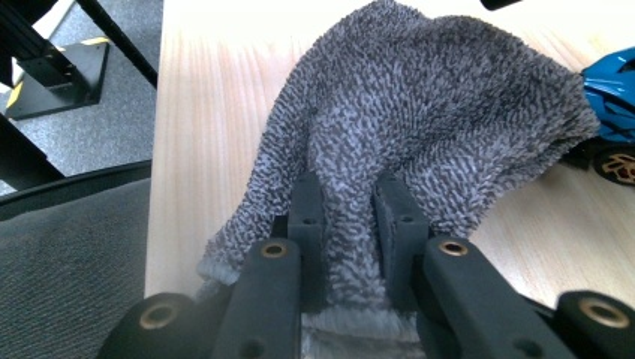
[INFO] the toy car at x=613, y=96–the spot at x=187, y=114 distance: 20.2cm.
[INFO] estimated depth of the toy car at x=613, y=96: 13.5cm.
[INFO] the spot at x=213, y=78 depth estimate: 19.3cm.
[INFO] the spot at x=632, y=189 depth (from camera): 13.6cm.
[INFO] the spot at x=107, y=118 observed depth: 110.6cm.
[INFO] the spot at x=553, y=106/the spot at x=44, y=310 farther from lens: The spot at x=44, y=310.
[INFO] the spot at x=187, y=114 depth value: 18.2cm.
